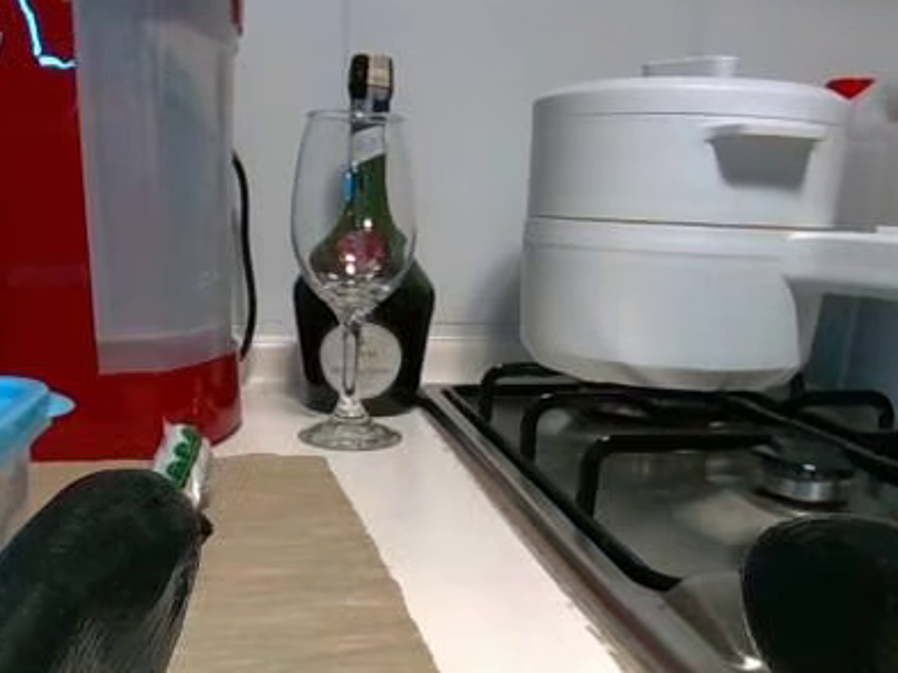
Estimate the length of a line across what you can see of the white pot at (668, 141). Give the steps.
Real span ≈ 17.2 cm
Edge pixels: (535, 135), (844, 150)
Apparent span = sqrt((844 - 535)^2 + (150 - 135)^2) = 309 px
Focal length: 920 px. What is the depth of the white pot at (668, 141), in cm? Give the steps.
Distance = focal length * real span / apparent span = 920 * 17.2 / 309 = 51.2 cm
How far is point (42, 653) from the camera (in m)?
0.066
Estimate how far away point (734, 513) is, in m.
0.409
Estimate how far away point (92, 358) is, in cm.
49.0
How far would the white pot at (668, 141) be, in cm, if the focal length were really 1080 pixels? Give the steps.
Distance = focal length * real span / apparent span = 1080 * 17.2 / 309 = 60.1 cm
